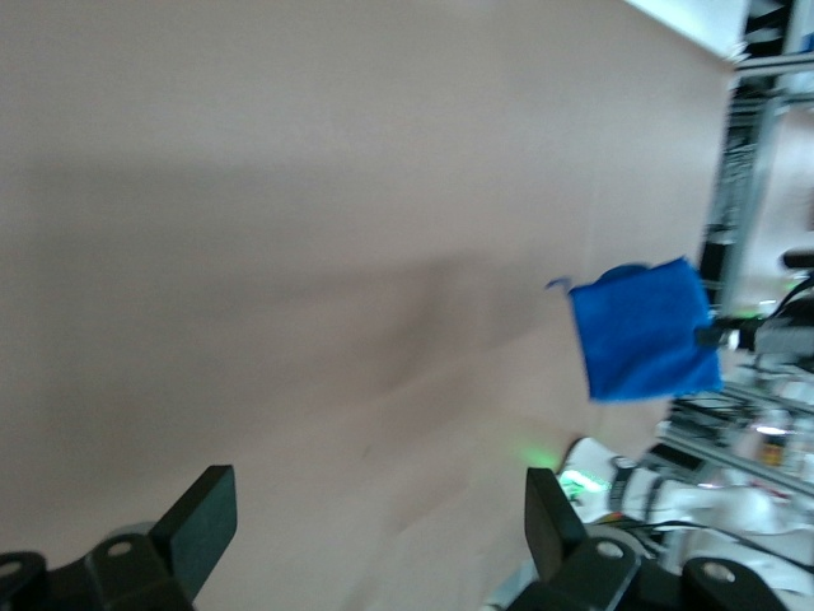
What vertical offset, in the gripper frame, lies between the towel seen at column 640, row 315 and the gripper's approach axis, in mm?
up by 27 millimeters
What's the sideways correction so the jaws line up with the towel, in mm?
right by 249 millimeters
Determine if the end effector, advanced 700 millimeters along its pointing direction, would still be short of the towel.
nope
